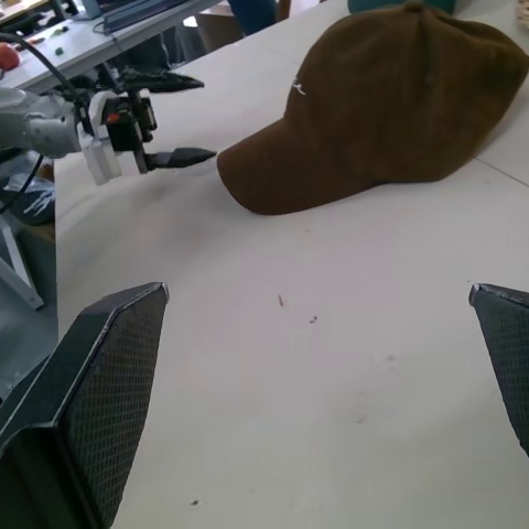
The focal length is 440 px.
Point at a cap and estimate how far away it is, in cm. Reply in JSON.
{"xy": [405, 99], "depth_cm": 36.2}
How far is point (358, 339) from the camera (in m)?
0.29
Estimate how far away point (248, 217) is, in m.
0.42
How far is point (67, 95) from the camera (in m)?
0.43
